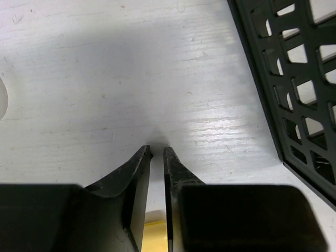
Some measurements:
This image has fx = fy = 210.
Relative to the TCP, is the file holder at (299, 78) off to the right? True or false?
True
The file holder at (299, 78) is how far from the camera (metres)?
The file holder at (299, 78) sits about 0.09 m away.
